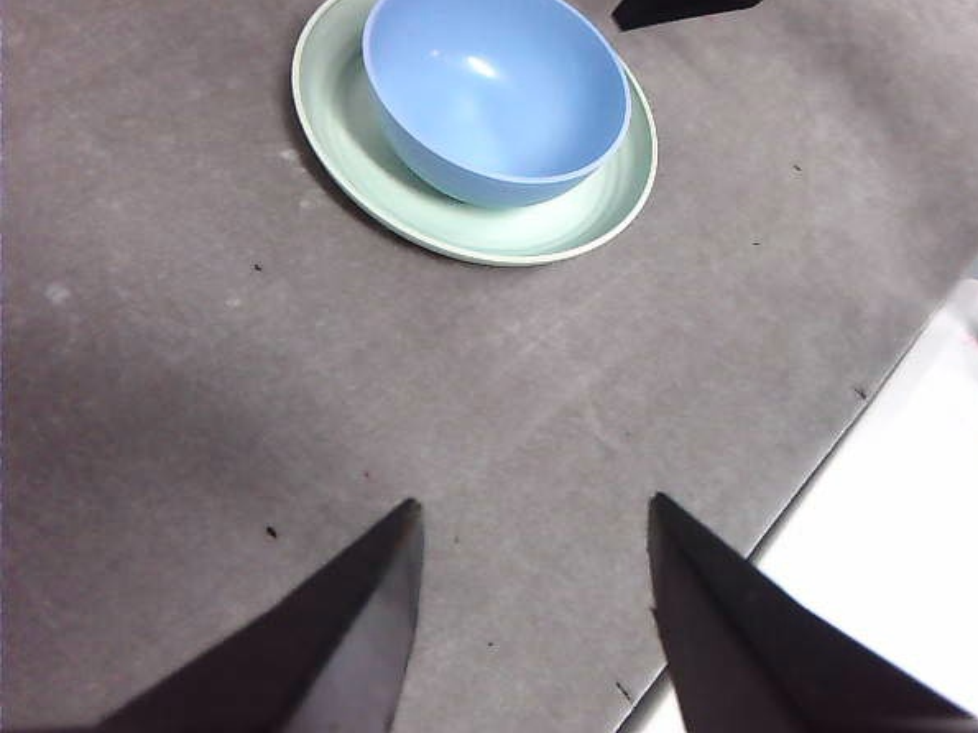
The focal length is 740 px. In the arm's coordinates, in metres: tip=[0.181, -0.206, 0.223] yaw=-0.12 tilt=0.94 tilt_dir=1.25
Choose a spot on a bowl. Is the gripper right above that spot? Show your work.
Bowl: pixel (493, 84)
Spot straight below the gripper: (403, 682)
Error right in the picture ≈ 0.020 m
Error up in the picture ≈ 0.316 m
Picture right, in the arm's axes = (cos(yaw), sin(yaw)) = (cos(-0.12), sin(-0.12)) = (0.993, -0.120)
Picture up, in the arm's axes = (-sin(yaw), cos(yaw)) = (0.120, 0.993)
Move = error right * picture right + error up * picture up = 0.020 * (0.993, -0.120) + 0.316 * (0.120, 0.993) = (0.058, 0.311) m
Target = tip + move = (0.181, -0.206) + (0.058, 0.311) = (0.239, 0.105) m
Length of the move = sqrt(0.058^2 + 0.311^2) = 0.316 m
Lined up (within 0.02 m)? 0.316 >= 0.02, so no
